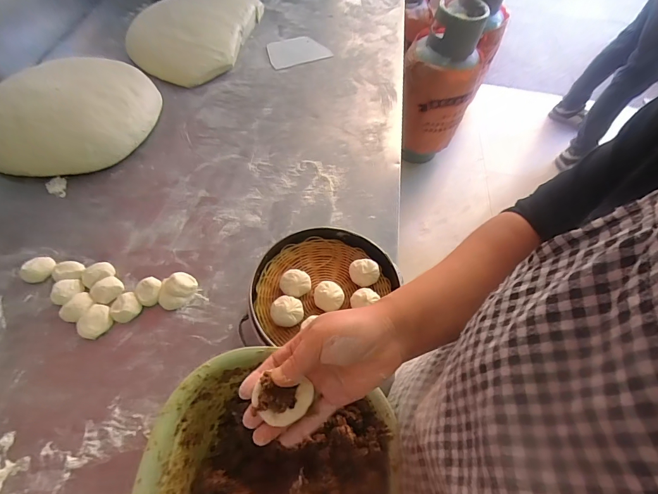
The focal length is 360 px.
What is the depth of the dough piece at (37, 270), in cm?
51.0
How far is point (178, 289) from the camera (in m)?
0.490
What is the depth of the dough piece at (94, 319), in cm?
47.8
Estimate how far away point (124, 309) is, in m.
0.480
